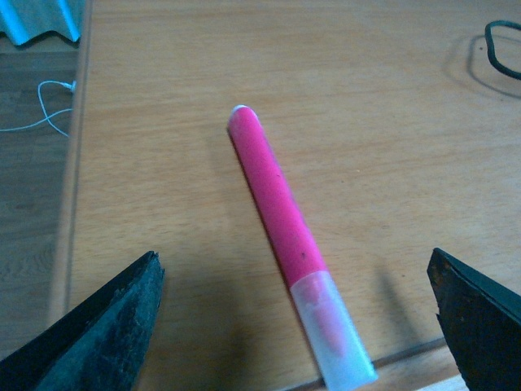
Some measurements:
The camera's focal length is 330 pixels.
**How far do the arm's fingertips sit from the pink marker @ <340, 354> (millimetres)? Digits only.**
31

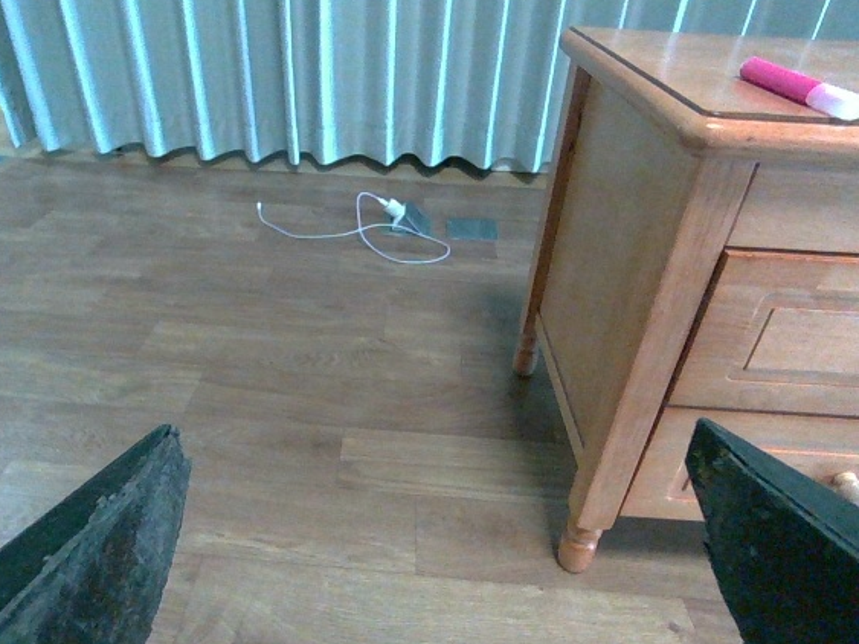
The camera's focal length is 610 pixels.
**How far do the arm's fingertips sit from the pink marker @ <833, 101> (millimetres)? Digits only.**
442

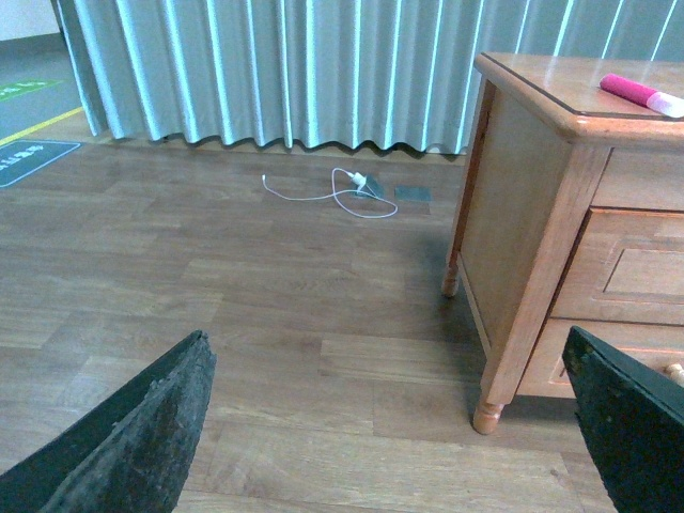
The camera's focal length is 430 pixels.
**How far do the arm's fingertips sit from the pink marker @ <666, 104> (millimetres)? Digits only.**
442

